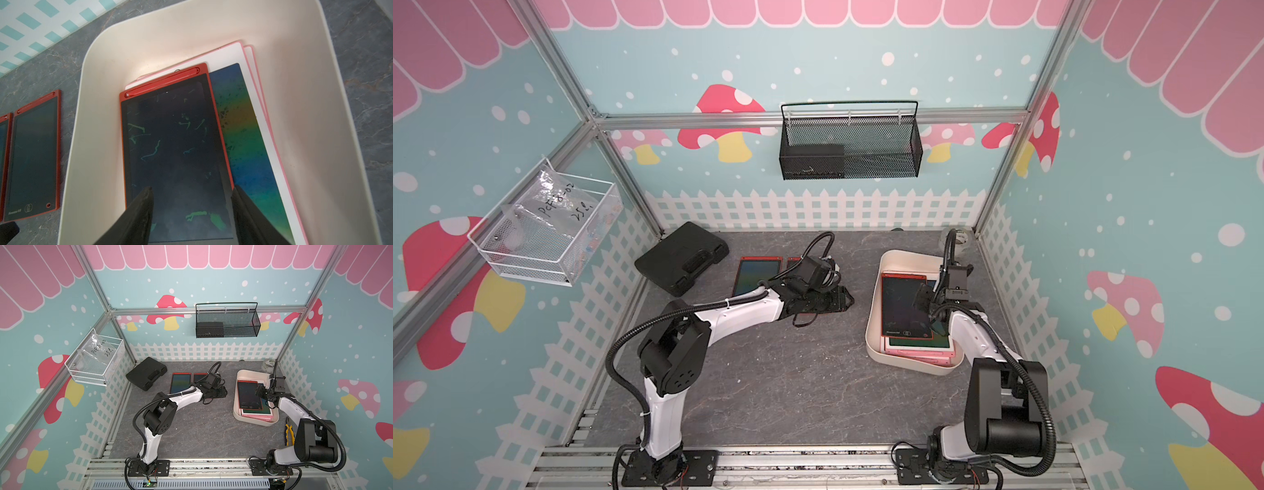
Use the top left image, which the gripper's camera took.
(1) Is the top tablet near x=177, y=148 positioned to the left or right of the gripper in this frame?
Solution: left
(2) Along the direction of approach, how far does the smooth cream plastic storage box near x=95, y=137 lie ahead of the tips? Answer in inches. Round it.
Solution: 3 inches
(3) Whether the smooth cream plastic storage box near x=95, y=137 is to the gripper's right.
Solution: no
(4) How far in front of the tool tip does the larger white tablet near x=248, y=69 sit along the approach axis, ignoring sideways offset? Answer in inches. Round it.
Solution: 5 inches
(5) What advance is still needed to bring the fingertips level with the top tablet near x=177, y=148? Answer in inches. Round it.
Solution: 3 inches
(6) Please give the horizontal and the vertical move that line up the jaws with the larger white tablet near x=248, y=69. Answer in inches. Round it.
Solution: right 3 inches, then up 2 inches
